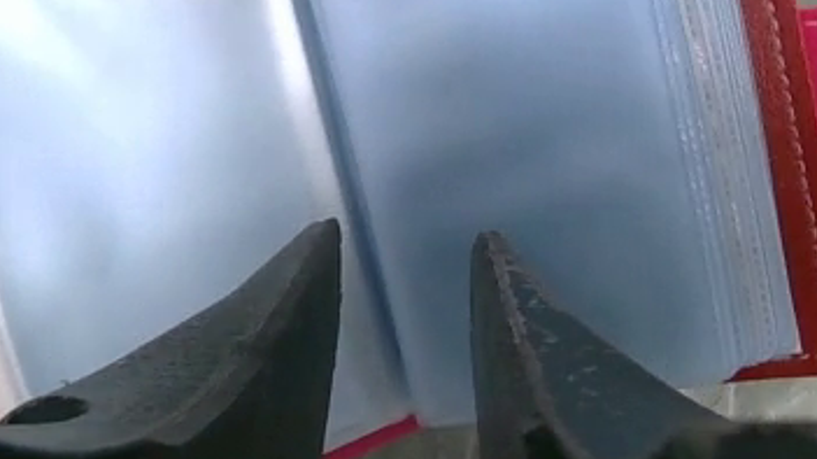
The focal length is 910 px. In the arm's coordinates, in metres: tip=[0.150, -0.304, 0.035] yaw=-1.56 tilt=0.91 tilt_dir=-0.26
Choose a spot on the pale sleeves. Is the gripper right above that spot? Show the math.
Pale sleeves: at (96, 161)
Going straight down, the gripper lands at: (388, 243)
Offset right in the picture ≈ -0.048 m
Offset up in the picture ≈ 0.014 m
Picture right, in the arm's axes = (cos(yaw), sin(yaw)) = (cos(-1.56), sin(-1.56)) = (0.011, -1.000)
Picture up, in the arm's axes = (-sin(yaw), cos(yaw)) = (1.000, 0.011)
Move = offset right * picture right + offset up * picture up = -0.048 * (0.011, -1.000) + 0.014 * (1.000, 0.011) = (0.013, 0.048) m
Goal = tip + move = (0.150, -0.304) + (0.013, 0.048) = (0.163, -0.256) m
Distance to move = sqrt(0.013^2 + 0.048^2) = 0.050 m
Lined up (within 0.02 m)? 0.050 >= 0.02, so no
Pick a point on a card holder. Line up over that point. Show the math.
Card holder: at (780, 161)
Going straight down, the gripper lands at: (388, 243)
Offset right in the picture ≈ 0.058 m
Offset up in the picture ≈ 0.015 m
Picture right, in the arm's axes = (cos(yaw), sin(yaw)) = (cos(-1.56), sin(-1.56)) = (0.011, -1.000)
Picture up, in the arm's axes = (-sin(yaw), cos(yaw)) = (1.000, 0.011)
Move = offset right * picture right + offset up * picture up = 0.058 * (0.011, -1.000) + 0.015 * (1.000, 0.011) = (0.016, -0.058) m
Goal = tip + move = (0.150, -0.304) + (0.016, -0.058) = (0.166, -0.362) m
Distance to move = sqrt(0.016^2 + (-0.058)^2) = 0.060 m
Lined up to begin with (within 0.02 m)? 0.060 >= 0.02, so no
